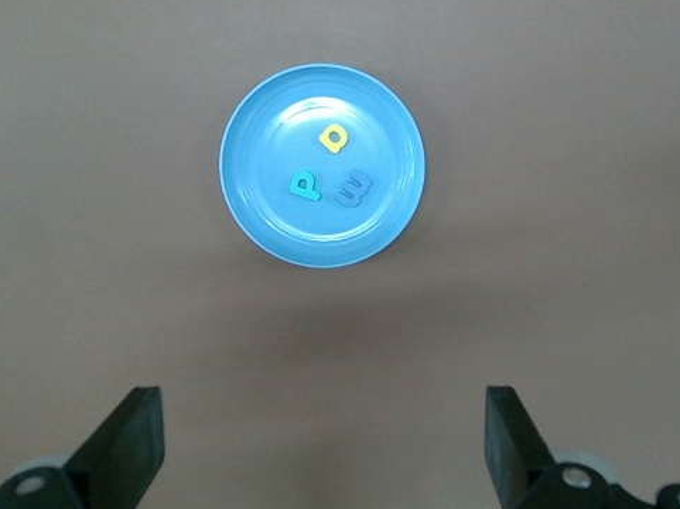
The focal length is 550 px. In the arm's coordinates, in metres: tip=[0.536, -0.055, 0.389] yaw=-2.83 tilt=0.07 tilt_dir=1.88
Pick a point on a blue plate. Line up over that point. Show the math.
Blue plate: pixel (323, 156)
Spot straight below the gripper: (350, 191)
Error right in the picture ≈ -0.026 m
Error up in the picture ≈ 0.036 m
Picture right, in the arm's axes = (cos(yaw), sin(yaw)) = (cos(-2.83), sin(-2.83)) = (-0.952, -0.307)
Picture up, in the arm's axes = (-sin(yaw), cos(yaw)) = (0.307, -0.952)
Move = error right · picture right + error up · picture up = -0.026 · (-0.952, -0.307) + 0.036 · (0.307, -0.952) = (0.036, -0.026) m
Goal = tip + move = (0.536, -0.055) + (0.036, -0.026) = (0.572, -0.081) m
Distance to move = √(0.036² + (-0.026)²) = 0.044 m
Lined up before the move (within 0.02 m)? 0.044 ≥ 0.02, so no
